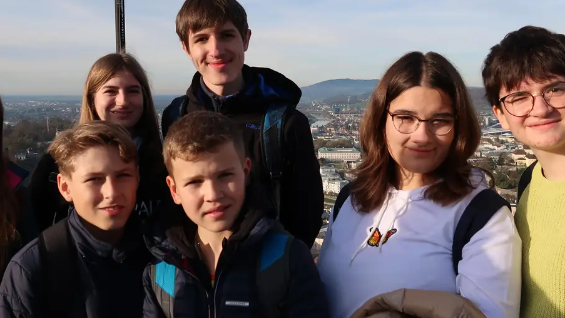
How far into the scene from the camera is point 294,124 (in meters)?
3.55

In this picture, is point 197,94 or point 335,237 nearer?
point 335,237

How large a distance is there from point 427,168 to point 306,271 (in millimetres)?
840

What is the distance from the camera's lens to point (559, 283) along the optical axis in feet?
7.36

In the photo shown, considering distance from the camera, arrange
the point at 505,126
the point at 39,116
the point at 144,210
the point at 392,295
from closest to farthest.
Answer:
1. the point at 392,295
2. the point at 505,126
3. the point at 144,210
4. the point at 39,116

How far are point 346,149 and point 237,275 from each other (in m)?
2.42

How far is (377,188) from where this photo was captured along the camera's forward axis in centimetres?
282

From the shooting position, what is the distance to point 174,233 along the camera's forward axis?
2606 mm

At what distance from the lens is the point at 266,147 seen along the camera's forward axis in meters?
3.44

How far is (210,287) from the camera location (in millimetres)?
2550

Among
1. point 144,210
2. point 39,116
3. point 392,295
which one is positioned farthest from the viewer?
point 39,116

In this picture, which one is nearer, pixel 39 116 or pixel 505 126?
pixel 505 126

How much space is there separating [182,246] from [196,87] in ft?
4.95

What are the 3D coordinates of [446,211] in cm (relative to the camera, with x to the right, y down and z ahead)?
(82, 26, 255)

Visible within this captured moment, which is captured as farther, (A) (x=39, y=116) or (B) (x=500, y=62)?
(A) (x=39, y=116)

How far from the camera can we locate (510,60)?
2.48 meters

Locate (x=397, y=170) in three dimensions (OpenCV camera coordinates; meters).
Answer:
(0.66, 0.06, 2.90)

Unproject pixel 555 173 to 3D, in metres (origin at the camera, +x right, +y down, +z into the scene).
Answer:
(1.32, 0.07, 2.45)

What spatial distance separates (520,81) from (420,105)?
1.60ft

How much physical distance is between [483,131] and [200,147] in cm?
154

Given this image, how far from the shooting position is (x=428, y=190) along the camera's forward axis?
265cm

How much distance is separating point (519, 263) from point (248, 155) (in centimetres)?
175

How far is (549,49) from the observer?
7.85 feet
